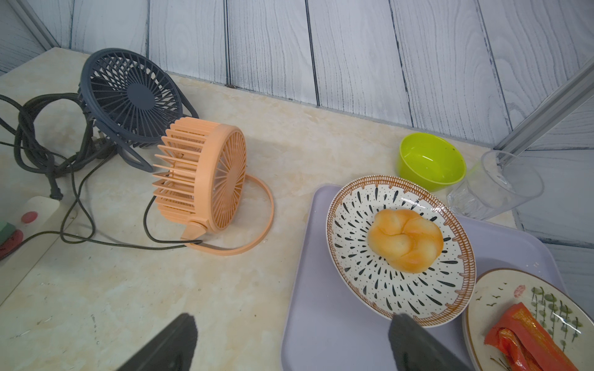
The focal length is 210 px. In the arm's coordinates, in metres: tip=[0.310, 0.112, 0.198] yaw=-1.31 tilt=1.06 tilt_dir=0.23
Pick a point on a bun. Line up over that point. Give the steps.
Bun: pixel (404, 240)
Going straight down, the gripper lands at: (285, 336)
Error right in the image ≈ 0.152 m
Error up in the image ≈ 0.099 m
Image right, in the arm's axes = (cos(yaw), sin(yaw)) = (cos(-1.31), sin(-1.31)) = (0.258, -0.966)
Image up, in the arm's axes = (-sin(yaw), cos(yaw)) = (0.966, 0.258)
Move = error right × image right + error up × image up = 0.152 × (0.258, -0.966) + 0.099 × (0.966, 0.258) = (0.135, -0.121) m
New position = tip + move = (0.310, 0.112) + (0.135, -0.121) = (0.445, -0.009) m
Distance to move = √(0.135² + (-0.121)²) = 0.181 m
Lined up already (within 0.02 m)? 0.181 ≥ 0.02, so no
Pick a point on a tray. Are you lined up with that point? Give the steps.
Tray: pixel (320, 320)
Going straight down, the gripper lands at: (285, 336)
Error right in the image ≈ 0.042 m
Error up in the image ≈ 0.016 m
Image right, in the arm's axes = (cos(yaw), sin(yaw)) = (cos(-1.31), sin(-1.31)) = (0.258, -0.966)
Image up, in the arm's axes = (-sin(yaw), cos(yaw)) = (0.966, 0.258)
Move = error right × image right + error up × image up = 0.042 × (0.258, -0.966) + 0.016 × (0.966, 0.258) = (0.026, -0.036) m
New position = tip + move = (0.310, 0.112) + (0.026, -0.036) = (0.336, 0.076) m
Distance to move = √(0.026² + (-0.036)²) = 0.044 m
Lined up (within 0.02 m)? 0.044 ≥ 0.02, so no
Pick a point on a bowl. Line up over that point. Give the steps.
Bowl: pixel (430, 161)
Going straight down, the gripper lands at: (285, 336)
Error right in the image ≈ 0.268 m
Error up in the image ≈ 0.266 m
Image right, in the arm's axes = (cos(yaw), sin(yaw)) = (cos(-1.31), sin(-1.31)) = (0.258, -0.966)
Image up, in the arm's axes = (-sin(yaw), cos(yaw)) = (0.966, 0.258)
Move = error right × image right + error up × image up = 0.268 × (0.258, -0.966) + 0.266 × (0.966, 0.258) = (0.326, -0.190) m
New position = tip + move = (0.310, 0.112) + (0.326, -0.190) = (0.636, -0.078) m
Distance to move = √(0.326² + (-0.190)²) = 0.377 m
Lined up already (within 0.02 m)? 0.377 ≥ 0.02, so no
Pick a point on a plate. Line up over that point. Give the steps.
Plate: pixel (353, 257)
Going straight down, the gripper lands at: (285, 336)
Error right in the image ≈ 0.092 m
Error up in the image ≈ 0.088 m
Image right, in the arm's axes = (cos(yaw), sin(yaw)) = (cos(-1.31), sin(-1.31)) = (0.258, -0.966)
Image up, in the arm's axes = (-sin(yaw), cos(yaw)) = (0.966, 0.258)
Move = error right × image right + error up × image up = 0.092 × (0.258, -0.966) + 0.088 × (0.966, 0.258) = (0.109, -0.066) m
New position = tip + move = (0.310, 0.112) + (0.109, -0.066) = (0.419, 0.046) m
Distance to move = √(0.109² + (-0.066)²) = 0.127 m
Lined up already (within 0.02 m)? 0.127 ≥ 0.02, so no
